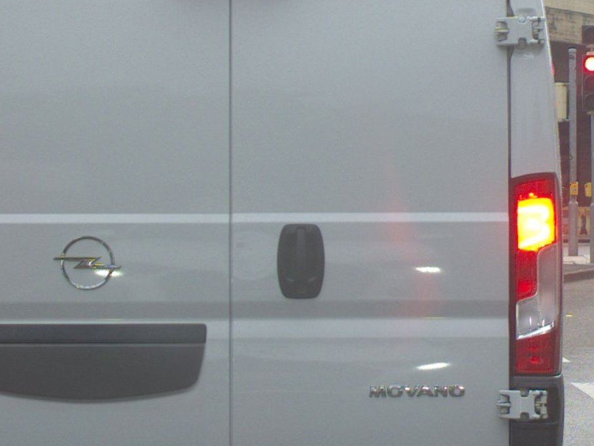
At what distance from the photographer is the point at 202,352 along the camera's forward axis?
6696 millimetres

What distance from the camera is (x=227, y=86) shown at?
6.72 meters

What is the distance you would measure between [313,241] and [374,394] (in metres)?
0.49

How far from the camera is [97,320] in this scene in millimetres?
6707

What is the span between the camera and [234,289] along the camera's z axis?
669 centimetres

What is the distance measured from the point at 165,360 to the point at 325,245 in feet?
1.91

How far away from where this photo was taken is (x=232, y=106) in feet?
22.0

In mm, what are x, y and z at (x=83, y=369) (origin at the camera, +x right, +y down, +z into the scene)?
(-634, 430, 6694)

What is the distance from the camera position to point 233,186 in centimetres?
669

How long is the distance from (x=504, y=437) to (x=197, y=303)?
996 millimetres

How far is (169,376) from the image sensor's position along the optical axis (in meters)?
6.71

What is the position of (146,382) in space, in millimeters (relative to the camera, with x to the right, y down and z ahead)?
(-447, 472, 6709)

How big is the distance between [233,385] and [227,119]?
2.58 ft

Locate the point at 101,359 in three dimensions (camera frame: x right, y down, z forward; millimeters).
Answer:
(-578, 403, 6669)

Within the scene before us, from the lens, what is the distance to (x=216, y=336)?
22.0 ft

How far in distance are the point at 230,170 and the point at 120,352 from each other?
0.62m

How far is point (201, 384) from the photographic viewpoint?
670cm

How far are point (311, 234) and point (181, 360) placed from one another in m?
0.53
